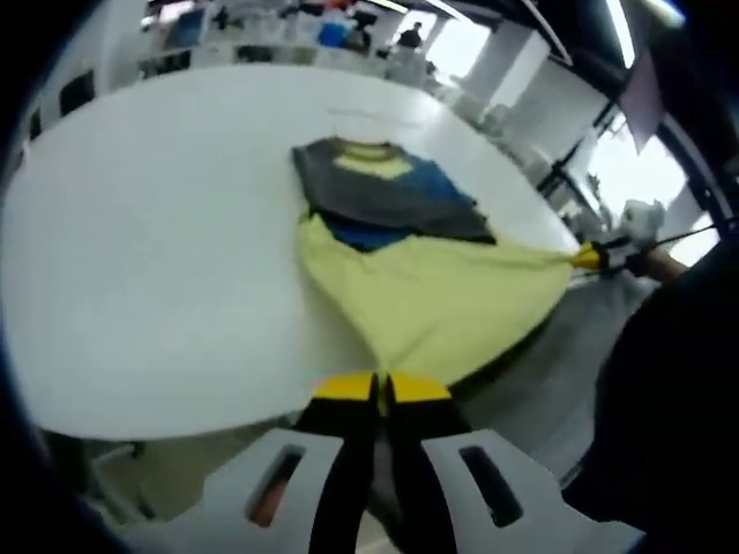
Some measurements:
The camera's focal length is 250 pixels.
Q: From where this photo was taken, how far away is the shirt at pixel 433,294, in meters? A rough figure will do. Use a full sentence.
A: Looking through the camera, the shirt at pixel 433,294 is about 0.25 meters away.
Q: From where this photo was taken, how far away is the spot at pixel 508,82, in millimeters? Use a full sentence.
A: Looking through the camera, the spot at pixel 508,82 is about 2815 millimeters away.
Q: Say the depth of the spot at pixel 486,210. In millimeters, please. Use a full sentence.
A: The camera is separated from the spot at pixel 486,210 by 480 millimeters.
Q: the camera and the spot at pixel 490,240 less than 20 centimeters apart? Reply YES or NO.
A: NO
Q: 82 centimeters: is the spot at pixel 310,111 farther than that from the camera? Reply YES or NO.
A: NO
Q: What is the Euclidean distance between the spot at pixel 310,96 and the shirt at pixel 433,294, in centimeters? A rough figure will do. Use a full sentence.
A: In the real scene, the spot at pixel 310,96 and the shirt at pixel 433,294 are separated by 64 centimeters, point to point.
